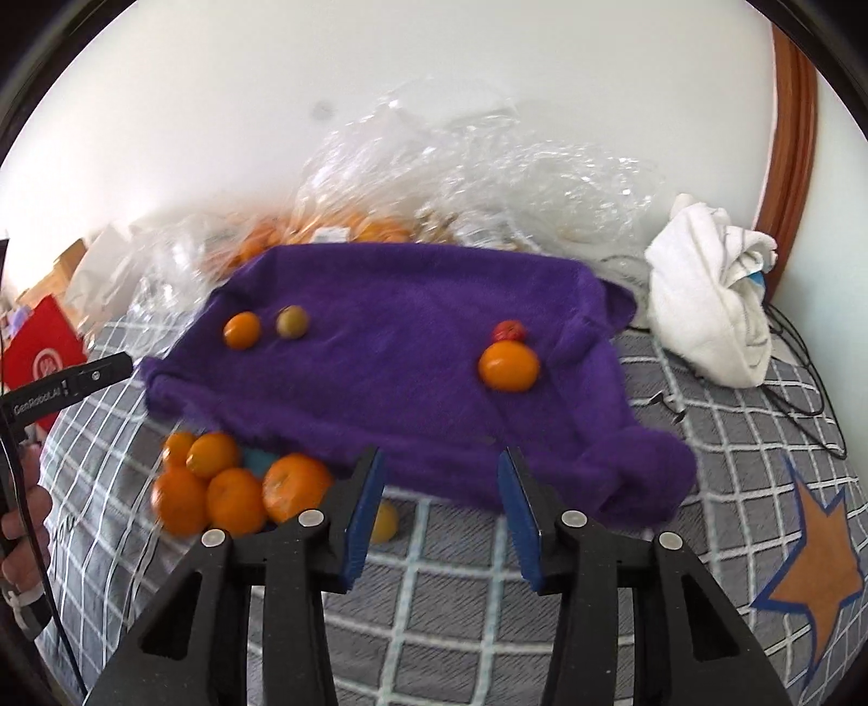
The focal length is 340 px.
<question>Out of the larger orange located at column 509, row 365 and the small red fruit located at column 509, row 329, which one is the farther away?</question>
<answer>The small red fruit.</answer>
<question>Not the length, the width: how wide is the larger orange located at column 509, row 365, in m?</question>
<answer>Around 0.038 m.</answer>
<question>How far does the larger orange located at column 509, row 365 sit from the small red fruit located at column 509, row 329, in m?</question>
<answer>Around 0.041 m.</answer>
